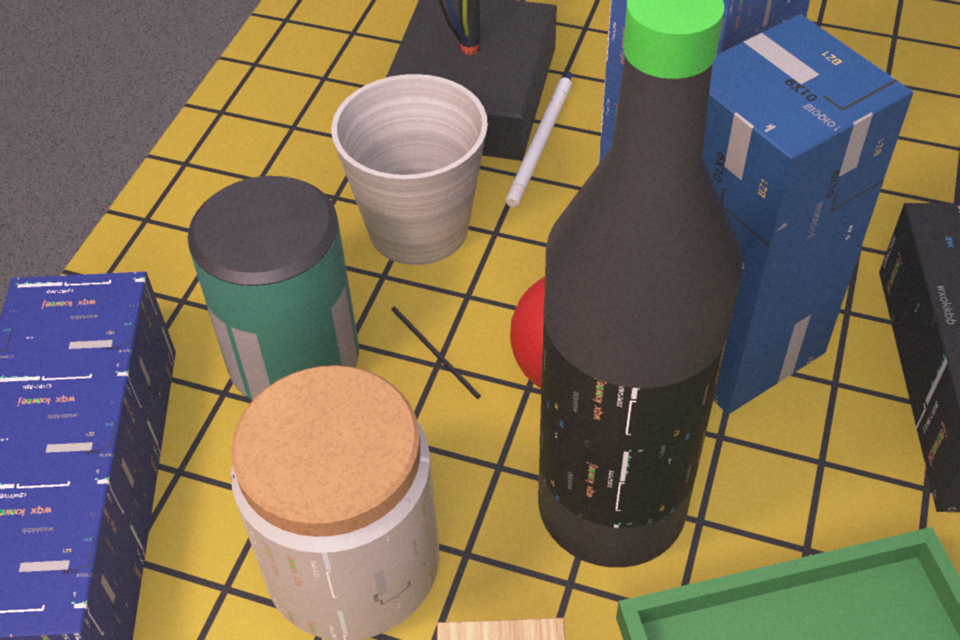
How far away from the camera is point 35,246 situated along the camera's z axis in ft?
5.80

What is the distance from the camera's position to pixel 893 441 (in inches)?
24.28

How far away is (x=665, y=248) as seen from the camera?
1.362ft

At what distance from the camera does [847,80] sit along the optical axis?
51.4cm

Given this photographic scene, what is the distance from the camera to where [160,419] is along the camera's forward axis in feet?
2.05

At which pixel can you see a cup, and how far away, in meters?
(411, 144), 0.713 meters

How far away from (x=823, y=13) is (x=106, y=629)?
0.64 m

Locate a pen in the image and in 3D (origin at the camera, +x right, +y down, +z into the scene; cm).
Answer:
[539,142], at (3.8, -11.5, 75.6)

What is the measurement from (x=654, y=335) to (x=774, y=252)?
0.13 meters

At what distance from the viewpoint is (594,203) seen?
0.42 m

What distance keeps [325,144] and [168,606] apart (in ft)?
1.08

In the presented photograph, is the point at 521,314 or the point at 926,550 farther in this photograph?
the point at 521,314

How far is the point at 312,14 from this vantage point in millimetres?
862

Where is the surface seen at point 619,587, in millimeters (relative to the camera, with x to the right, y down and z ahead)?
(68, 130, 568)

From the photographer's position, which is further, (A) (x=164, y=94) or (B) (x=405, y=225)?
(A) (x=164, y=94)

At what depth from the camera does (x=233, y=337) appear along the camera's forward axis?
0.59 m

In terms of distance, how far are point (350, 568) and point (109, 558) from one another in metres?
0.12

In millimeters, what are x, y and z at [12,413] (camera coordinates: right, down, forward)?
(-221, 44, 554)

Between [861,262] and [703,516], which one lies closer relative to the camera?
[703,516]
